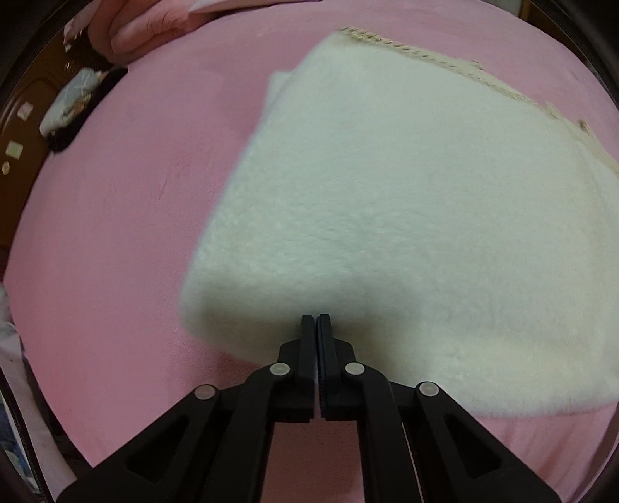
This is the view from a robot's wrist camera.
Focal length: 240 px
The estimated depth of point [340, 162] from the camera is 5.6 inches.
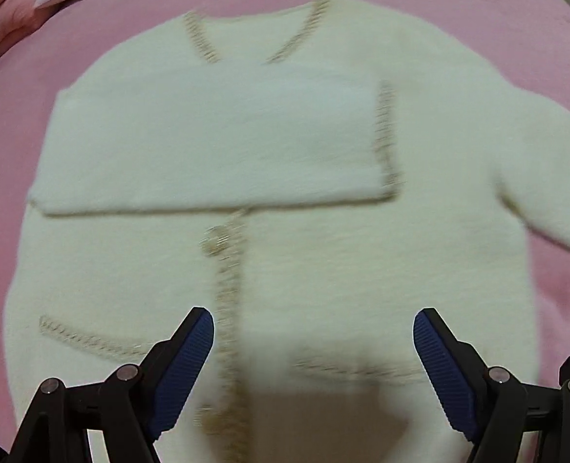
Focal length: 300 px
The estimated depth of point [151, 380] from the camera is 2.9 inches.
